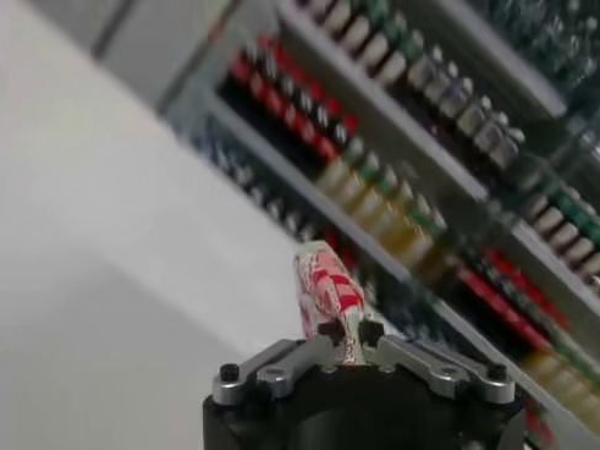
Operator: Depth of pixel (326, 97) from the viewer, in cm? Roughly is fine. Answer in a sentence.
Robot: The camera sees pixel (326, 97) at a depth of 126 centimetres.
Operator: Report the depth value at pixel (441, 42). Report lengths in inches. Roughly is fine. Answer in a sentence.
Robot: The z-distance from the camera to pixel (441, 42) is 54 inches.
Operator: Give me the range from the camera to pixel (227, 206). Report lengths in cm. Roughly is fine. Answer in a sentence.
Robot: Pixel (227, 206) sits 50 centimetres from the camera.
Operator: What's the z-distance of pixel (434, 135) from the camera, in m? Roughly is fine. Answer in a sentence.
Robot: The z-distance from the camera to pixel (434, 135) is 1.25 metres.
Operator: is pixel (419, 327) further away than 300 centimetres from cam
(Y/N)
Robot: N
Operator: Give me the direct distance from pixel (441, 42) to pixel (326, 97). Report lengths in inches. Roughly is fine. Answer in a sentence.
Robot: As the crow flies, pixel (441, 42) to pixel (326, 97) is 19 inches.
